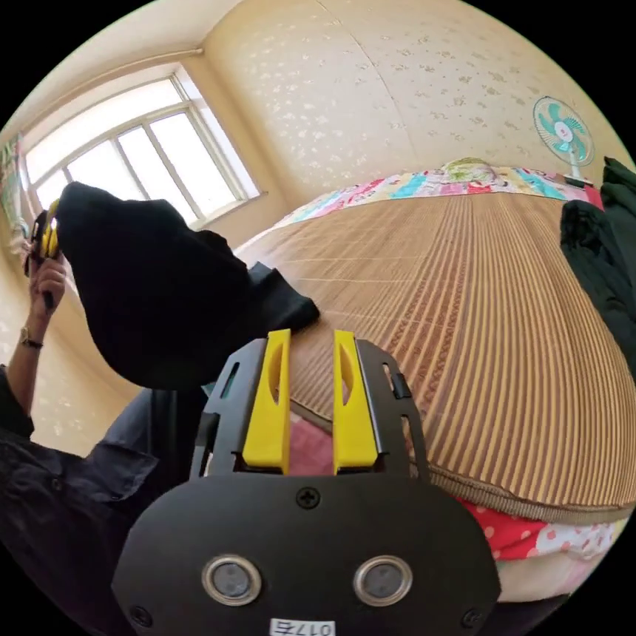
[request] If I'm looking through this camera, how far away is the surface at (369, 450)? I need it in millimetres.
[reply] 59 millimetres.
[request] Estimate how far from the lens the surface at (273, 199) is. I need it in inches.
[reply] 77.9 inches.
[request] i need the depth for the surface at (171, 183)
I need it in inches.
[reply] 56.2 inches.
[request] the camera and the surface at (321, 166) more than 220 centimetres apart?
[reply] No.
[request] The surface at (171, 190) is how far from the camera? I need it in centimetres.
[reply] 143.7 centimetres.
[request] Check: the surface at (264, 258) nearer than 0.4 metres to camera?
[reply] No.
